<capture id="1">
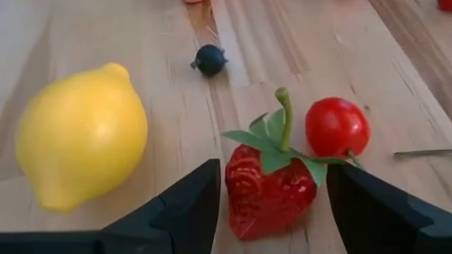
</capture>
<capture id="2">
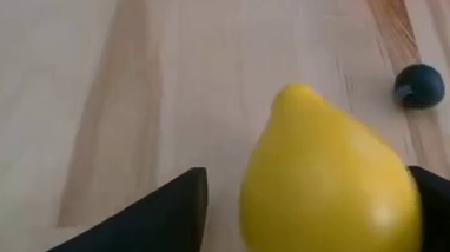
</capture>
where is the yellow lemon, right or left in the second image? right
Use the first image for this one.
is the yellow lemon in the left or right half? left
